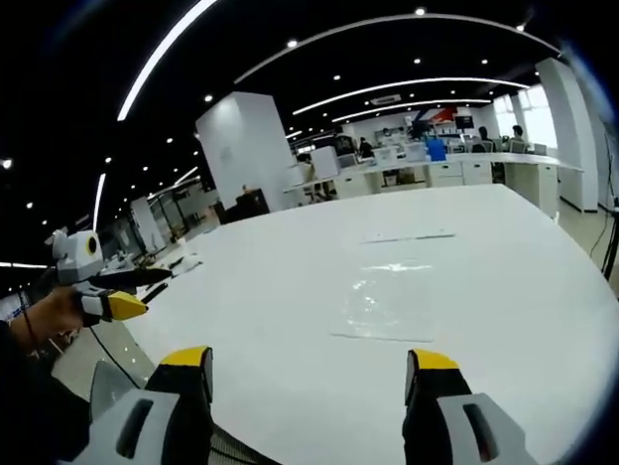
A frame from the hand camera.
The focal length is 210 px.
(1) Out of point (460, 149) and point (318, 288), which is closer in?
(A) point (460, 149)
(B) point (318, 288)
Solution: B
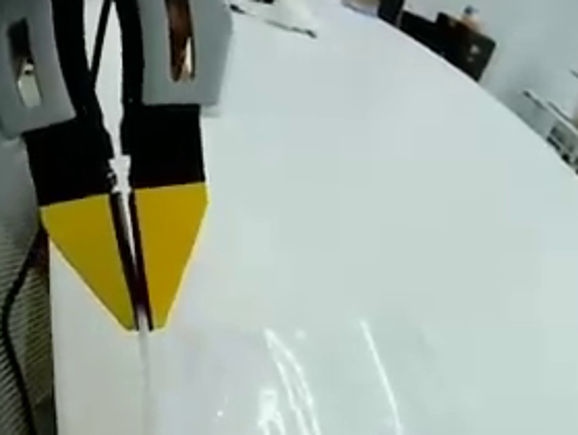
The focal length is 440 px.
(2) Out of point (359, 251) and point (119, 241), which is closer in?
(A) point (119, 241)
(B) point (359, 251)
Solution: A
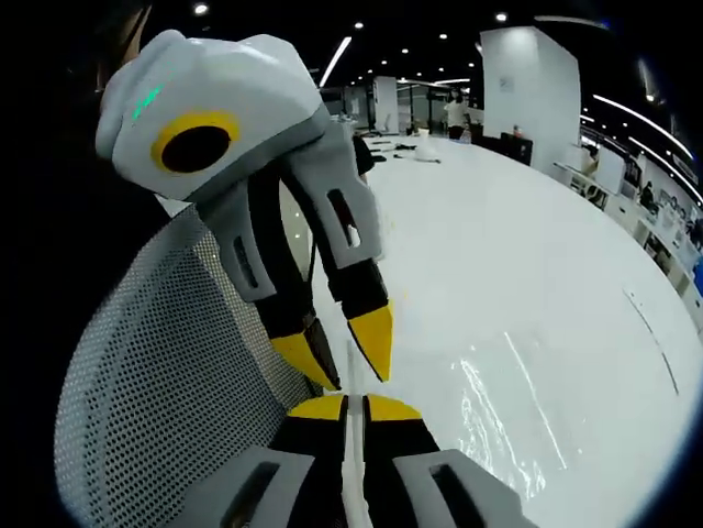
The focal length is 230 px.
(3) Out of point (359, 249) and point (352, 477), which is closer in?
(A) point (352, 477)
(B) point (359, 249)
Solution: B
